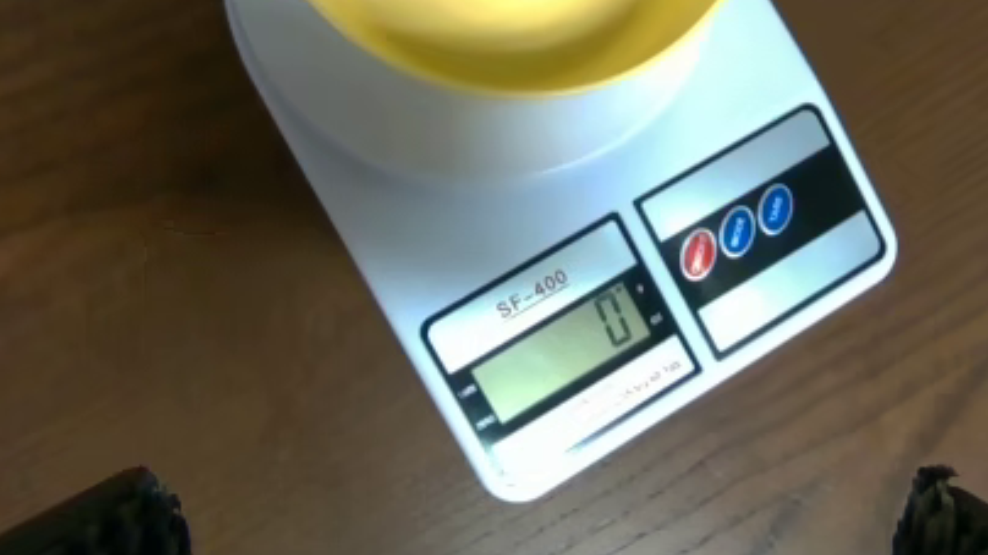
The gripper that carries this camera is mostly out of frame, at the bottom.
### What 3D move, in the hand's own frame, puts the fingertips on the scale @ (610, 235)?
You'd move 0.7 inches right, 1.1 inches down and 5.6 inches forward.

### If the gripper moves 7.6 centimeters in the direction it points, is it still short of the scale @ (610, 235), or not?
yes

